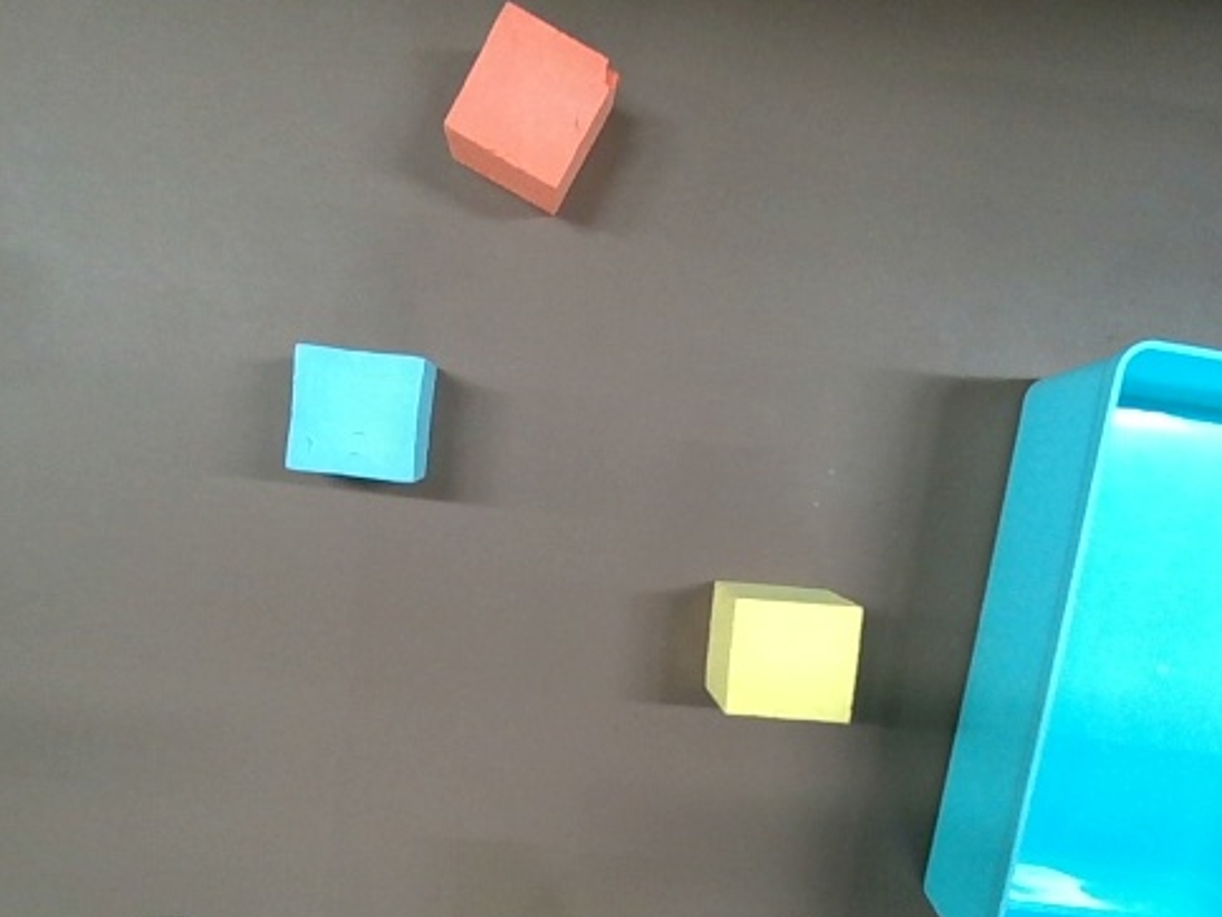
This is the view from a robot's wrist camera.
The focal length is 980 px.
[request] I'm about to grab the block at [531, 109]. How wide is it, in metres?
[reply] 0.064
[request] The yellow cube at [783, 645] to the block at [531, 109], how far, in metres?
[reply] 0.280
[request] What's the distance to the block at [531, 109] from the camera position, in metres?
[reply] 0.453
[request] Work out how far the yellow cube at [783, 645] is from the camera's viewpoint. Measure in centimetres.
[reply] 47.9
